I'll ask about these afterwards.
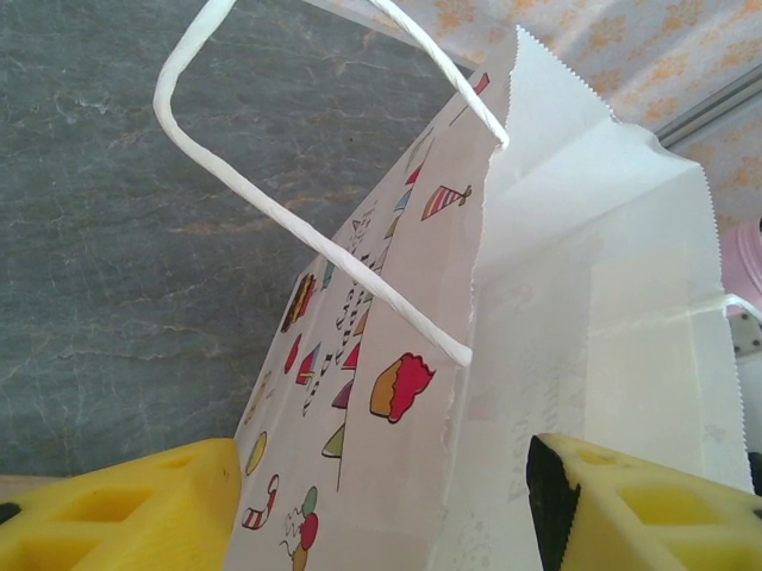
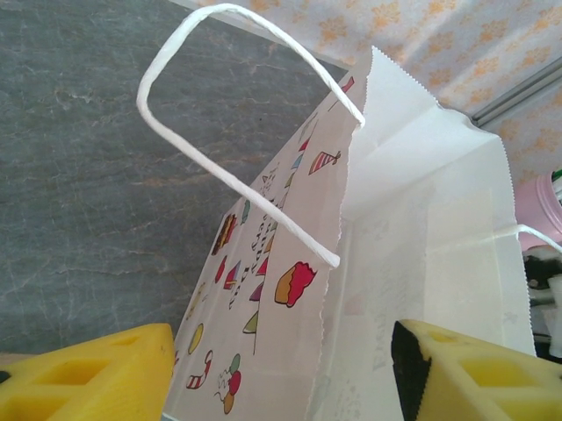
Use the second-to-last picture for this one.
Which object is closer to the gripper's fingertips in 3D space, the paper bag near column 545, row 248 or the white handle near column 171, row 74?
white handle

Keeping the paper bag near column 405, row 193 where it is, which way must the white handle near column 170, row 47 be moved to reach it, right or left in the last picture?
right

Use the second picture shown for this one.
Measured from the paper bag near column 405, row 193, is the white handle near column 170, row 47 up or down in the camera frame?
up

